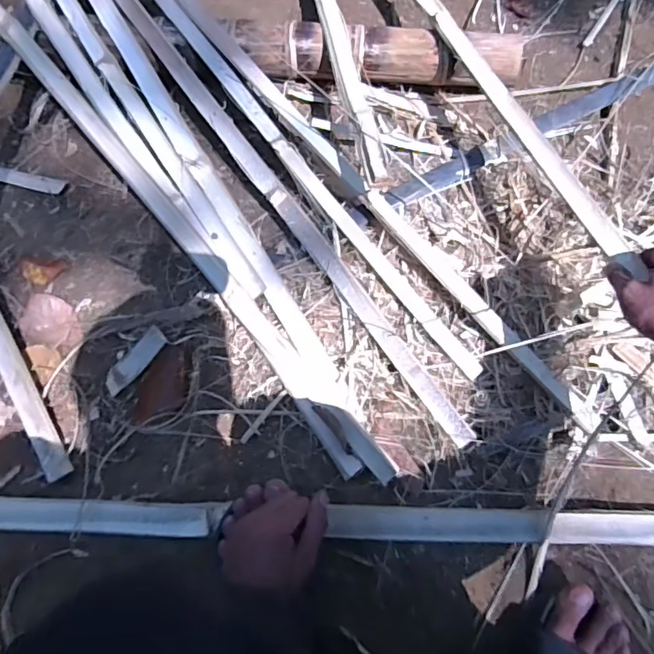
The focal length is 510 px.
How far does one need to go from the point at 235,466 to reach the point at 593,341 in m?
0.469

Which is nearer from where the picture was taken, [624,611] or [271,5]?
[624,611]

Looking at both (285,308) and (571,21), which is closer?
(285,308)

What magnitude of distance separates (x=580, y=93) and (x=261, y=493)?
72.2 cm

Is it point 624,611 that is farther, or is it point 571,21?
point 571,21

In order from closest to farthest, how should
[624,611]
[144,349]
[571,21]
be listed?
[624,611] < [144,349] < [571,21]

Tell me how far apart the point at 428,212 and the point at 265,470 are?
0.396 metres

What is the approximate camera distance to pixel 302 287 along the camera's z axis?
69.3cm

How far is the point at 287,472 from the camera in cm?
63.7

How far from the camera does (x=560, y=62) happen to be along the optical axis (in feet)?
2.486

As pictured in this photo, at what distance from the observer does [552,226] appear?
67.1 cm

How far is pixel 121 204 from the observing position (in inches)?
30.77

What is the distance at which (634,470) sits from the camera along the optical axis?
0.591m

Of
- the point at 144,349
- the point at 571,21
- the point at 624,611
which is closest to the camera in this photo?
the point at 624,611

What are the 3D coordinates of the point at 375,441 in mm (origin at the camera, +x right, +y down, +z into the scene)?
(62, 131, 617)

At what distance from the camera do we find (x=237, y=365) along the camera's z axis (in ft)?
2.233

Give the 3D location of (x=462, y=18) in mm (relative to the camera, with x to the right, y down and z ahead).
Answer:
(229, -520, 786)

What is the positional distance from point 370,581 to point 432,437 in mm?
165

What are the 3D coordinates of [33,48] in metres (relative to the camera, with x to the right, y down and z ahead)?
(-0.390, -0.379, 0.706)

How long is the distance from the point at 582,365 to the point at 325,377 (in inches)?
12.46

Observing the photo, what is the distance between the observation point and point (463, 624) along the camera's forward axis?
1.878ft

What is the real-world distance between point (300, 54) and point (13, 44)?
377 millimetres

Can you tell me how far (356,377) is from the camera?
65.7 centimetres
